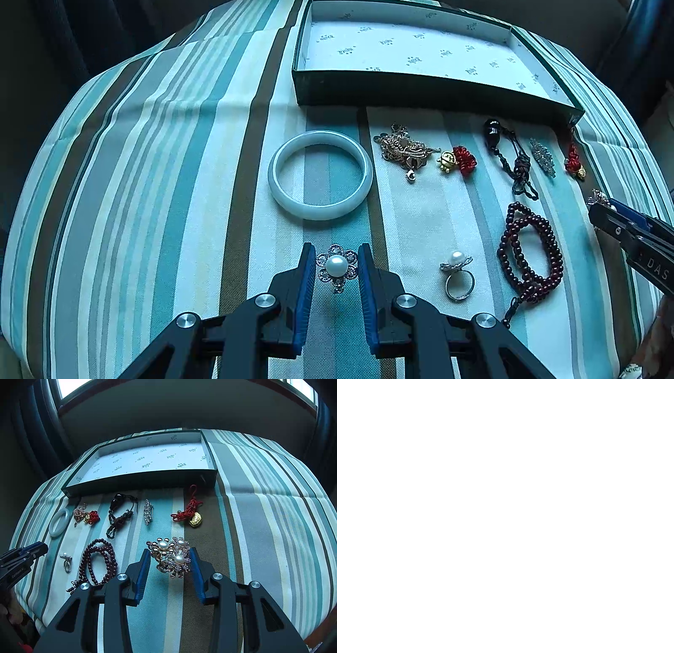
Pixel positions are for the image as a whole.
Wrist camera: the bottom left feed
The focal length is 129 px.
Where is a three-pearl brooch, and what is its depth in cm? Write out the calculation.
Location: (172, 556)
Opposite edges: (167, 538), (169, 572)
Size in pixels = sqrt((169 - 167)^2 + (572 - 538)^2) = 34 px
Actual size: about 3.3 cm
Depth = focal length * actual size / size in pixels = 129 * 3.3 / 34 = 12.5 cm
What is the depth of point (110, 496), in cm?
21.6
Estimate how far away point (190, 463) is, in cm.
24.3
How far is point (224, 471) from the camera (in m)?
0.22
